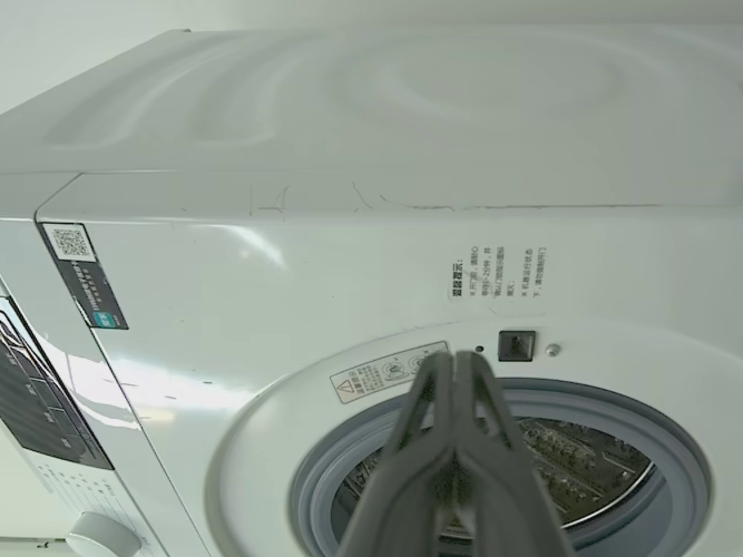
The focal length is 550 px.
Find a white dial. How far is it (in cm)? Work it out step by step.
Position in the image: (101, 539)
Endpoints: (74, 527), (133, 556)
Size in pixels = sqrt((133 - 74)**2 + (556 - 527)**2) = 66 px
Physical size ~ 5.1 cm
Distance from the camera = focal length * physical size / size in pixels = 550 * 5.1 / 66 = 42.5 cm
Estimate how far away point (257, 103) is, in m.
0.389
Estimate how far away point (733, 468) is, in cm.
41.1
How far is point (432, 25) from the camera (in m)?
0.648
